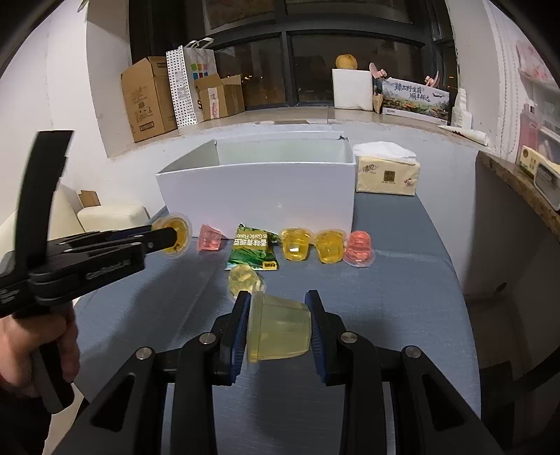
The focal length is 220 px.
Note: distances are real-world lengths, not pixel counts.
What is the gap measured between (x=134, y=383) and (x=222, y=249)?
0.272m

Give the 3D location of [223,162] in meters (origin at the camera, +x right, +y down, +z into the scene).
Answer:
(-0.121, -0.185, 0.465)

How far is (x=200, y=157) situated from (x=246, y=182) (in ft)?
0.683

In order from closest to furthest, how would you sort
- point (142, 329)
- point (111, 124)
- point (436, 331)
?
point (436, 331)
point (142, 329)
point (111, 124)

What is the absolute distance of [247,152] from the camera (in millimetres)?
437

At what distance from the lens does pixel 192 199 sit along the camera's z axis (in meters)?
0.295

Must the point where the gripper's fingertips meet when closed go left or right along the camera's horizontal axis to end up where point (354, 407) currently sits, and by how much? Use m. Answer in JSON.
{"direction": "right", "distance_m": 0.020}

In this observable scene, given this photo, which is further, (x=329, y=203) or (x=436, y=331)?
(x=329, y=203)

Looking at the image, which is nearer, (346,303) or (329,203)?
(346,303)

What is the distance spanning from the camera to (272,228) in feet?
0.970

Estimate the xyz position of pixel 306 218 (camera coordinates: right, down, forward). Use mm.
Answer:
(38, -31, 273)

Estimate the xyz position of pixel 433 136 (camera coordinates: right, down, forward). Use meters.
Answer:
(0.418, -0.281, 0.407)

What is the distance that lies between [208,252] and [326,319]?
256 millimetres

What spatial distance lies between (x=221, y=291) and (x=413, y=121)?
78.2 cm

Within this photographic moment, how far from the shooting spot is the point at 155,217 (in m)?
0.423

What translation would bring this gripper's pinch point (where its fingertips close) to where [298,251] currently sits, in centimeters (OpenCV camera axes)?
(2.7, -2.5, 14.2)

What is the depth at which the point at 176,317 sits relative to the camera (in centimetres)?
22.4

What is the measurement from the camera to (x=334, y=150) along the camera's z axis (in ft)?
1.286

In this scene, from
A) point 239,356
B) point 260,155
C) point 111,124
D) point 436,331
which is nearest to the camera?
point 239,356

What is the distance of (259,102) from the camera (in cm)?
95.4

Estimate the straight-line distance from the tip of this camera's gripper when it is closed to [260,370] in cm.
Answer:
9.4

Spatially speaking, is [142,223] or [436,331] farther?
[142,223]

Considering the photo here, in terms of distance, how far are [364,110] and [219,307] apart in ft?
2.945

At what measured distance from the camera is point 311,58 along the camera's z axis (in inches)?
29.46

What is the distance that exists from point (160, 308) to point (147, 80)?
94.4cm

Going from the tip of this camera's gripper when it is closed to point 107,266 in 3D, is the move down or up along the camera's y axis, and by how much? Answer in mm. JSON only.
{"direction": "up", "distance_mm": 22}

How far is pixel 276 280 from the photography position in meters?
0.258
